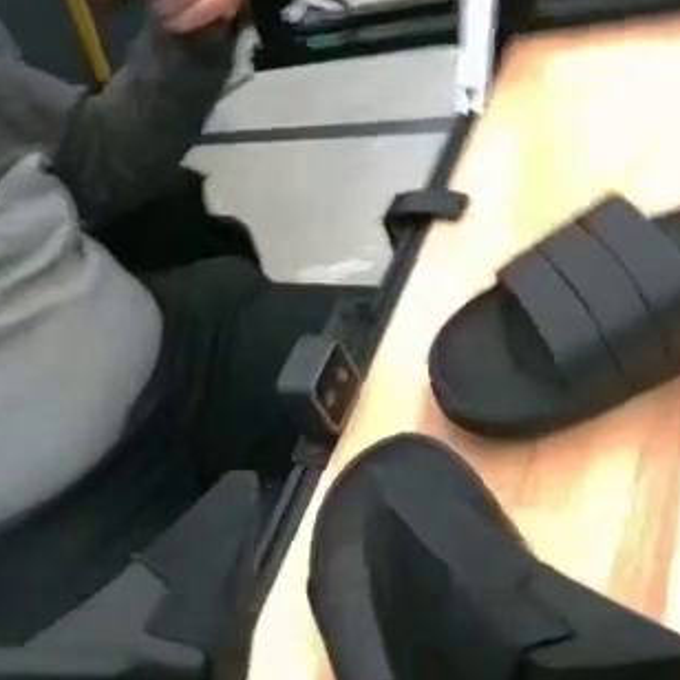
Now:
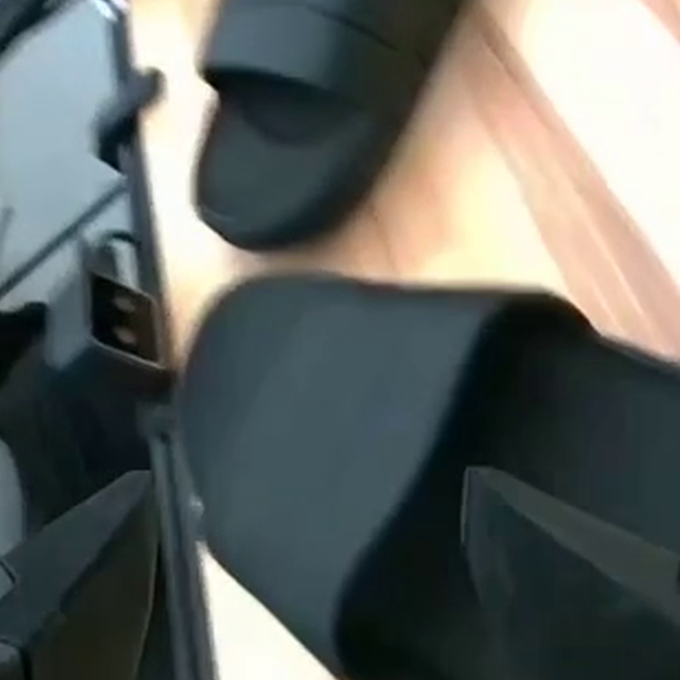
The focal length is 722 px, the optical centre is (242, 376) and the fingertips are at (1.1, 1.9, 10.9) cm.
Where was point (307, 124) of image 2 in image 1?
[538, 367]
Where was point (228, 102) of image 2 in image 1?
[496, 299]
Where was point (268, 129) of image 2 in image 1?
[511, 344]
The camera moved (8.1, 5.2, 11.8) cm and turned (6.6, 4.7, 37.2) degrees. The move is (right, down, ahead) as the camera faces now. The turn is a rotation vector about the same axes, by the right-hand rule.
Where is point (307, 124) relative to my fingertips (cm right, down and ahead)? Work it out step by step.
Match in image 1: (538, 367)
Lens distortion: small
Corrected for the turn = (538, 367) rotated by (-6.6, -4.7, -37.2) degrees = (435, 291)
Shift in y = 291 - 124 = 167 px
Pixels from centre = 291 - 376 = -85 px
Depth = (focal length * move down - pixels from centre * move ahead) / shift = (722 * 5.2 - (-85) * 11.8) / 167 = (3754.4 - (-1003)) / 167 = 4757.4 / 167 = 28.5 cm
Right of the camera = (x - centre x) * depth / focal length = (307 - 242) * 28.5 / 722 = 2.6 cm
Down from the camera = (y - centre y) * depth / focal length = (124 - 376) * 28.5 / 722 = -9.9 cm
Offset = (right, down, depth) - fingertips = (2.6, -9.9, 28.5) - (1.1, 1.9, 10.9) = (1.5, -11.8, 17.6) cm
Would closing now pinch that exact spot? no
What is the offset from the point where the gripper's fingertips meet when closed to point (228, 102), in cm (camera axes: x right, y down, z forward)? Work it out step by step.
Match in image 1: (496, 299)
Lens distortion: small
Corrected for the turn = (496, 299) rotated by (-6.6, -4.7, -37.2) degrees = (363, 263)
Shift in y = 263 - 102 = 161 px
Pixels from centre = 263 - 376 = -113 px
Depth = (focal length * move down - pixels from centre * move ahead) / shift = (722 * 5.2 - (-113) * 11.8) / 161 = (3754.4 - (-1333.4)) / 161 = 5087.8 / 161 = 31.6 cm
Right of the camera = (x - centre x) * depth / focal length = (228 - 242) * 31.6 / 722 = -0.6 cm
Down from the camera = (y - centre y) * depth / focal length = (102 - 376) * 31.6 / 722 = -12.0 cm
Offset = (right, down, depth) - fingertips = (-0.6, -12.0, 31.6) - (1.1, 1.9, 10.9) = (-1.7, -13.9, 20.7) cm
Would closing now pinch that exact spot? no
